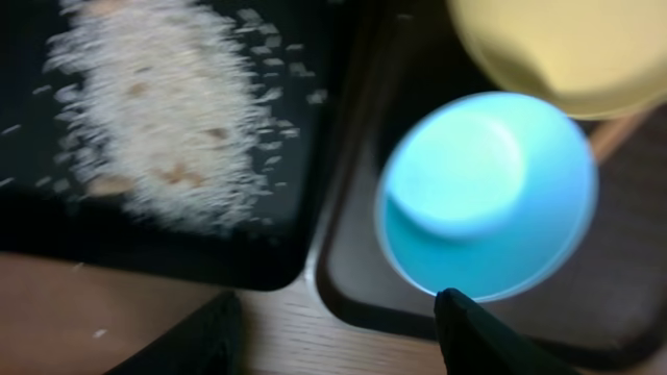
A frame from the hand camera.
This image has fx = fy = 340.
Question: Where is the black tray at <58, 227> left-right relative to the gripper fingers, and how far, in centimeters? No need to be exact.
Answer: 17 to the left

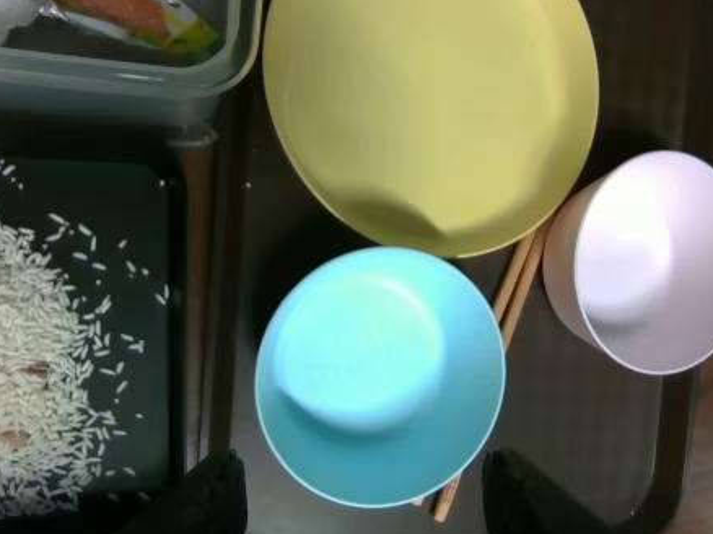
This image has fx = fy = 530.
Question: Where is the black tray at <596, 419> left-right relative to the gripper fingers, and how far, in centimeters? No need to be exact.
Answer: 15 to the right

